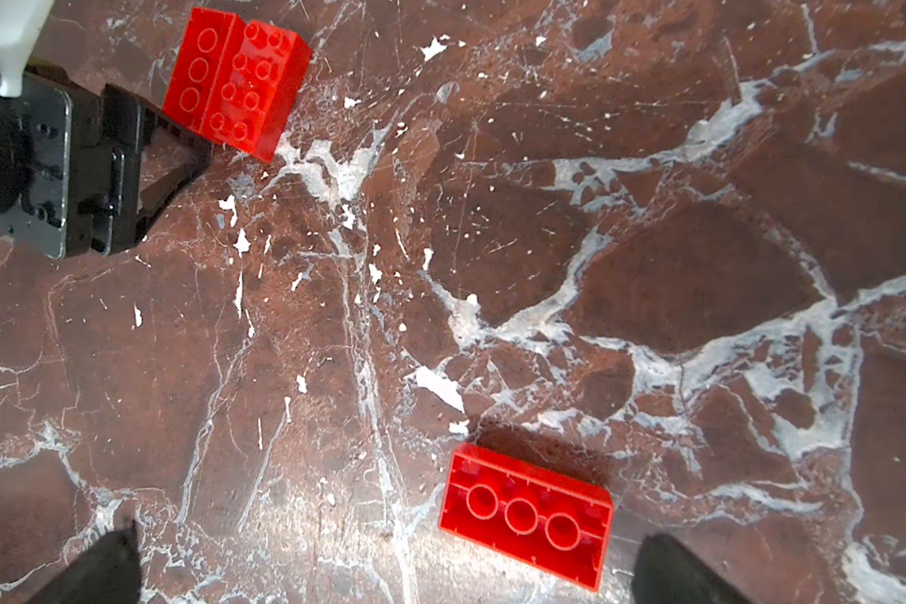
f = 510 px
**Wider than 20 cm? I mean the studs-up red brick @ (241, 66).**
No.

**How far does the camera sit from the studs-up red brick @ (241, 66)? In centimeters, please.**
27

